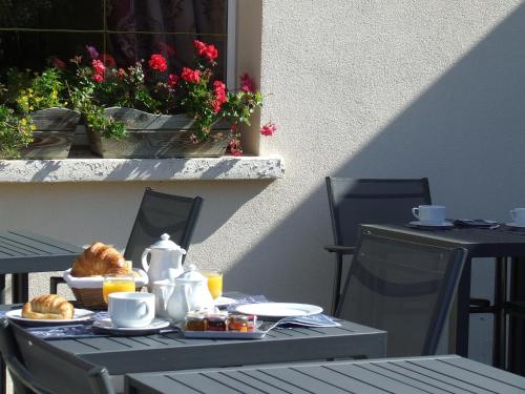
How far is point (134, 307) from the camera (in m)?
2.535
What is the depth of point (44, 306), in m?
2.625
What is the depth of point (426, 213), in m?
4.598
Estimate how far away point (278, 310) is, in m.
2.810
